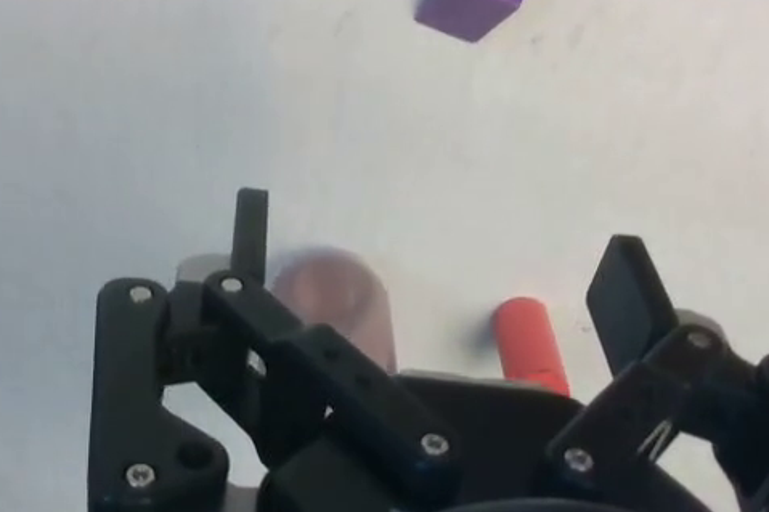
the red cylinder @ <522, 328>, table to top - 0.06 metres
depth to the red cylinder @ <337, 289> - 0.49 metres
